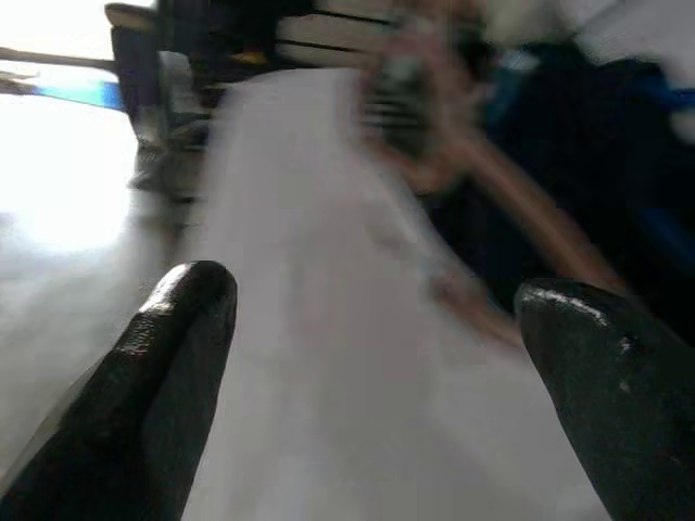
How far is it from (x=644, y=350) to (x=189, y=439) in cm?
7.4

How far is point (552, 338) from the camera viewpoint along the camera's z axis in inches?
3.49

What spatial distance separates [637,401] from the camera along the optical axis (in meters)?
0.065

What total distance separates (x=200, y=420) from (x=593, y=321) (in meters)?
0.072

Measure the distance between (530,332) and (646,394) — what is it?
3.4cm

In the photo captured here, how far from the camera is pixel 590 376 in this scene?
3.02 inches

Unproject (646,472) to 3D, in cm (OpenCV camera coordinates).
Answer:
(4.3, 3.1, 6.4)

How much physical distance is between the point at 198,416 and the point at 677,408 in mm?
74

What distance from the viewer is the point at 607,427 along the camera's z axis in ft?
0.238

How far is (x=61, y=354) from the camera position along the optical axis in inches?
33.60

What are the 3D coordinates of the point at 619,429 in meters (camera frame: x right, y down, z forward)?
(0.042, 0.027, 0.070)

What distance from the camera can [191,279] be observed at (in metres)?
0.087

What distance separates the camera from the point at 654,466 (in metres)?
0.063

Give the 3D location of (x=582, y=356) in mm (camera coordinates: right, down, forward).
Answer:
(41, 17, 79)

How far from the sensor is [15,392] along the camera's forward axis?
2.638 feet

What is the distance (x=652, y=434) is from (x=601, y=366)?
13mm

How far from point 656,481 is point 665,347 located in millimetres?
19

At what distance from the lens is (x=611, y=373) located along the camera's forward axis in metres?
0.071
